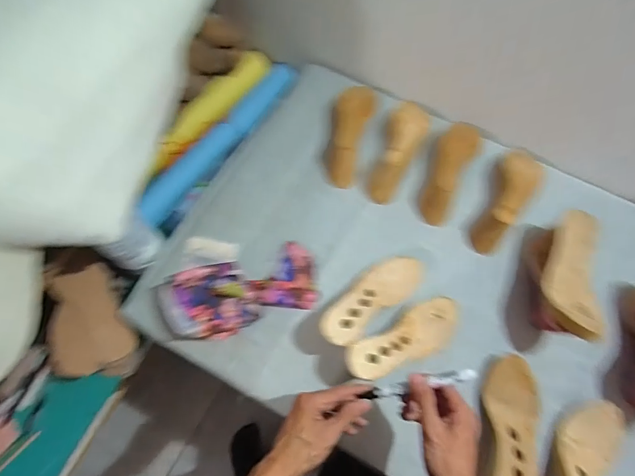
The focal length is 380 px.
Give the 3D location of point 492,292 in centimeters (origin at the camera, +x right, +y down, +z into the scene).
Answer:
(33.6, 10.4, 73.8)

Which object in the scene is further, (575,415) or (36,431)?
(36,431)

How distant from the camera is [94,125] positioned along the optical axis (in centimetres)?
48.5

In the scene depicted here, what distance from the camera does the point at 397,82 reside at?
3.507ft

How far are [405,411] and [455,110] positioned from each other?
0.832m

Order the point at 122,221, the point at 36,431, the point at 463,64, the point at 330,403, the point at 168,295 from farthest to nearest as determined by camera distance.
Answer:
1. the point at 463,64
2. the point at 36,431
3. the point at 168,295
4. the point at 122,221
5. the point at 330,403

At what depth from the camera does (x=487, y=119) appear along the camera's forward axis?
1.032 meters

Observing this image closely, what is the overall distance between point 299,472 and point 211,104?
798mm

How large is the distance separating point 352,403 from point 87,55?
548mm

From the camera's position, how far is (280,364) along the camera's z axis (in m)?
0.670

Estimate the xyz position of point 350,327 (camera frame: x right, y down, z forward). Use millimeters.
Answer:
(52, 140, 602)

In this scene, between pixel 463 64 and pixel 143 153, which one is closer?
pixel 143 153

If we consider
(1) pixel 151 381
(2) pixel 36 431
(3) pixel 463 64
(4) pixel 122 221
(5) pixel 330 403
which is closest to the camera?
(5) pixel 330 403

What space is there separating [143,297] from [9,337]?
22.0cm

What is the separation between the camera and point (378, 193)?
788 mm

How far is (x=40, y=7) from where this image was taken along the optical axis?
0.433 metres

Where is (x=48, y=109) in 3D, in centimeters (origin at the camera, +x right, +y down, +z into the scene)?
(-31.1, -14.9, 44.4)

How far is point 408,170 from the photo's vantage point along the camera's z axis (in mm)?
783

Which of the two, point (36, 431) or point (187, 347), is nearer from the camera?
point (187, 347)

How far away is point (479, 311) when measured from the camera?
741 millimetres

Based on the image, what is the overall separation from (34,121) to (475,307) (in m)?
0.750

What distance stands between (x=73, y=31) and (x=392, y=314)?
60.5 cm

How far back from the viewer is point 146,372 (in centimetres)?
128.9
